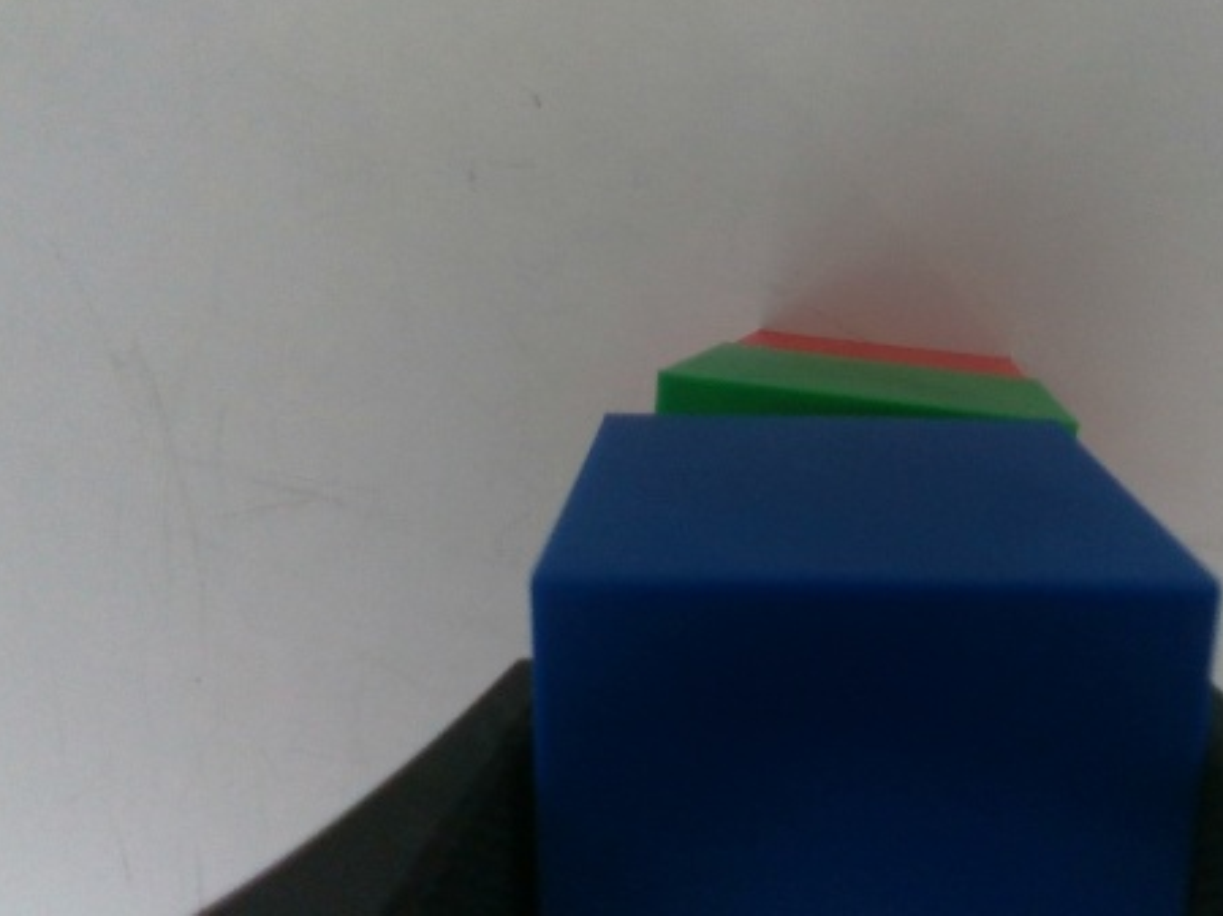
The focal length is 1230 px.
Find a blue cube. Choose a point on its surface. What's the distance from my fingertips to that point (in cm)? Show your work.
Where the fingertips would meet: pixel (846, 752), depth ~ 11.9 cm
Blue cube: pixel (876, 615), depth ~ 9.9 cm
Ahead = object depth - fingertip depth = 9.9 - 11.9 = -2.0 cm
Right of the fingertips ~ 0.1 cm
Down from the fingertips ~ -1.6 cm
Distance = sqrt(ahead**2 + right**2 + down**2) = sqrt((-2.0)**2 + 0.1**2 + (-1.6)**2) = 2.6 cm
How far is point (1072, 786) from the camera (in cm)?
10.1
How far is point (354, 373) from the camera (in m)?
0.247
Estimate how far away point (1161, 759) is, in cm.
10.0
